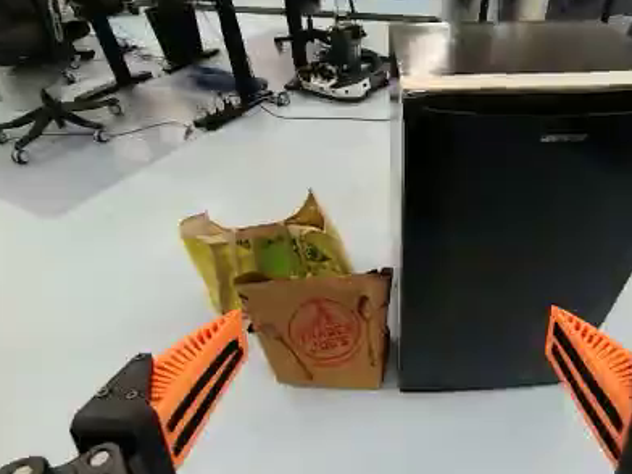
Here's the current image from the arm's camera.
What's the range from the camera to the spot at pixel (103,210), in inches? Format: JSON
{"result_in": 72.1}
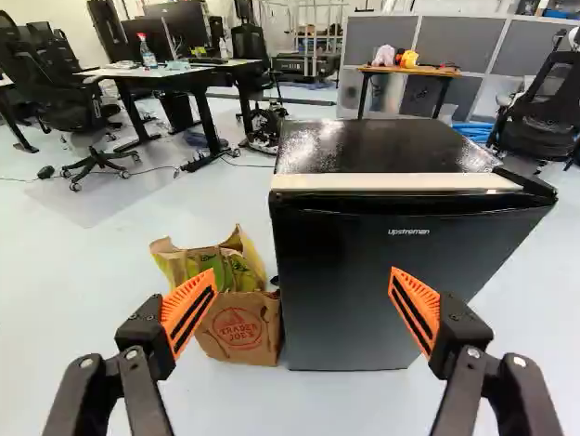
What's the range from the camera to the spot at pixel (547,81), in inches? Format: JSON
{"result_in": 48.3}
